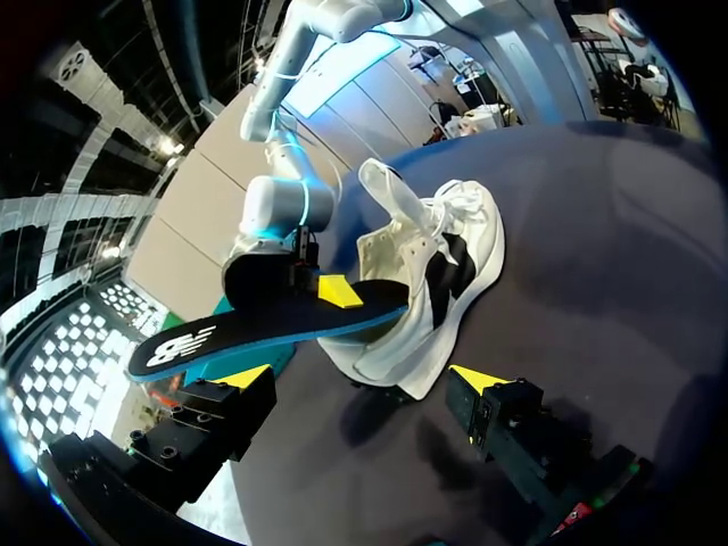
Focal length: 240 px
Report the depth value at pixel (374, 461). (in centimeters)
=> 20.5cm.
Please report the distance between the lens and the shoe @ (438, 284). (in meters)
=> 0.211m.
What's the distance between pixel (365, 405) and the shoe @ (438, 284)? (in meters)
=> 0.171m.
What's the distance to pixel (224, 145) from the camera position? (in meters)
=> 1.698m.
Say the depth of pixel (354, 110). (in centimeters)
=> 204.4cm.
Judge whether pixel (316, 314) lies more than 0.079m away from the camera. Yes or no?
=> Yes.
